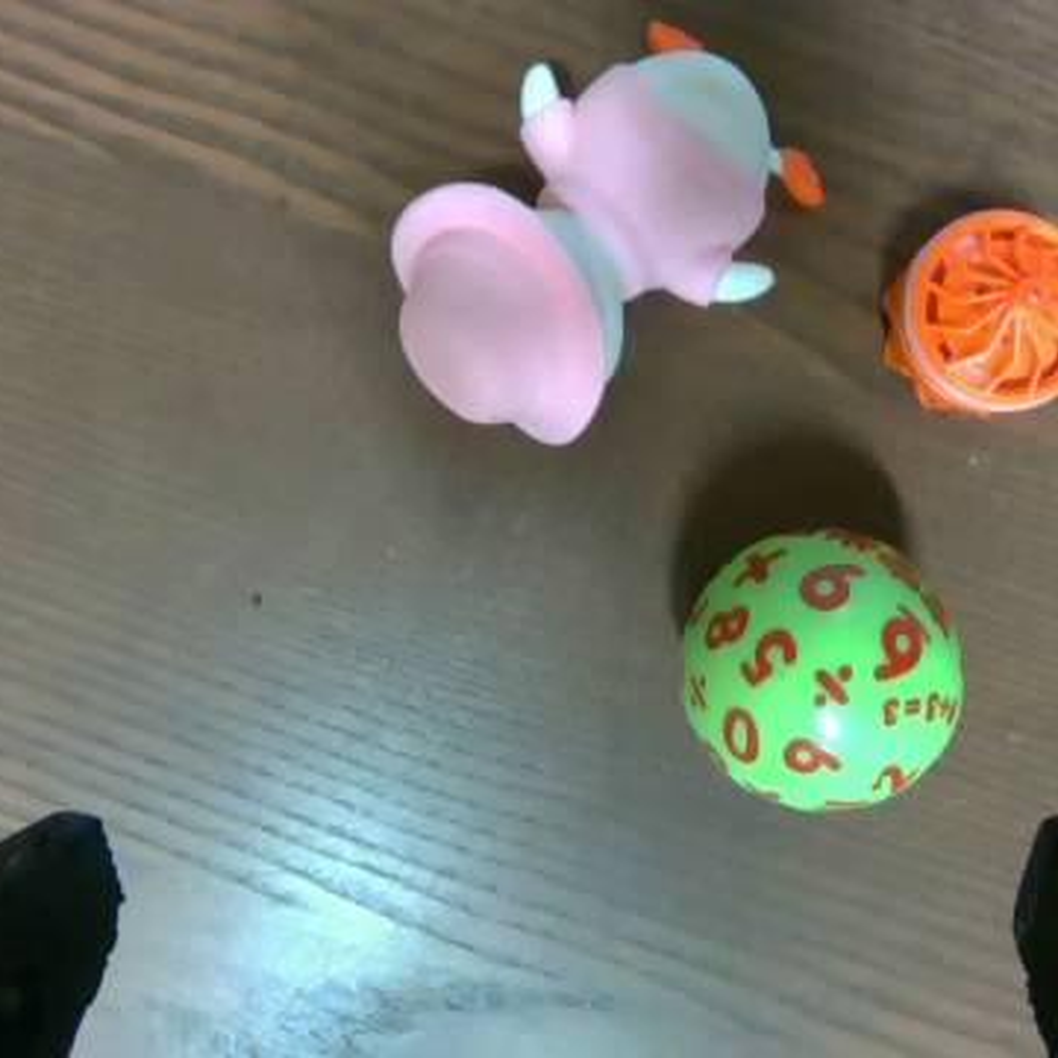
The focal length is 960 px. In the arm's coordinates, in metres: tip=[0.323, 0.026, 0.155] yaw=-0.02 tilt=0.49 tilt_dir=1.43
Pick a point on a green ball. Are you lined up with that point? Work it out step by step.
Green ball: at (821, 648)
Spot straight below the gripper: (504, 670)
Gap right in the image ≈ 0.065 m
Gap up in the image ≈ 0.013 m
Image right, in the arm's axes = (cos(yaw), sin(yaw)) = (cos(-0.02), sin(-0.02)) = (1.000, -0.020)
Image up, in the arm's axes = (-sin(yaw), cos(yaw)) = (0.020, 1.000)
Move = gap right × image right + gap up × image up = 0.065 × (1.000, -0.020) + 0.013 × (0.020, 1.000) = (0.065, 0.012) m
Target = tip + move = (0.323, 0.026) + (0.065, 0.012) = (0.388, 0.038) m
Distance to move = √(0.065² + 0.012²) = 0.066 m
Lined up (within 0.02 m)? 0.066 ≥ 0.02, so no
